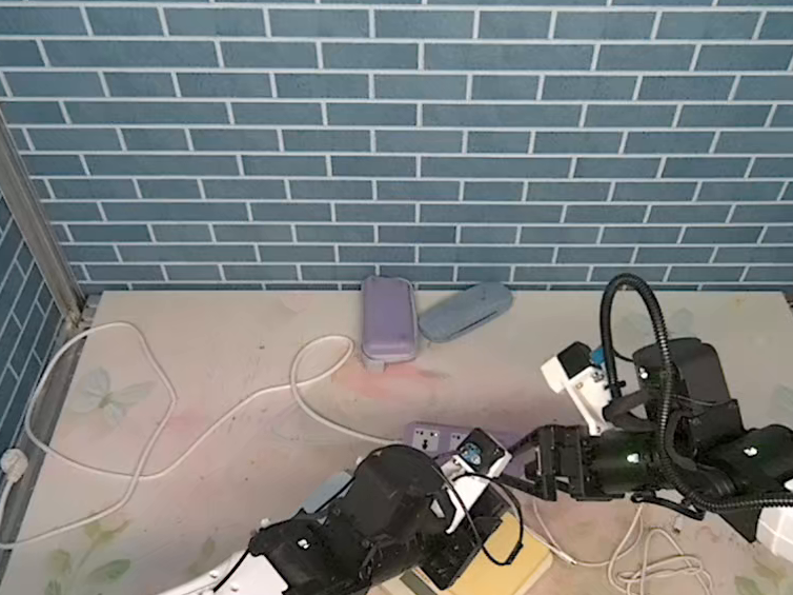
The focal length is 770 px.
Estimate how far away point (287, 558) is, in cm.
58.2
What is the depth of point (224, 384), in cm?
113.1
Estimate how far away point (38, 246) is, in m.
1.166
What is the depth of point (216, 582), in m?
0.537
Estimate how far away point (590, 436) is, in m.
0.705
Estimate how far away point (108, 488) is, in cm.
103.0
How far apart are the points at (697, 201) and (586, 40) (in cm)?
31.9
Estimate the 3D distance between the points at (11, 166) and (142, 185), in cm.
16.8
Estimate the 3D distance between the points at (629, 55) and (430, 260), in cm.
41.5
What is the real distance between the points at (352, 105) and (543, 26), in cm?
25.7
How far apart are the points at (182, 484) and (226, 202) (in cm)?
40.9
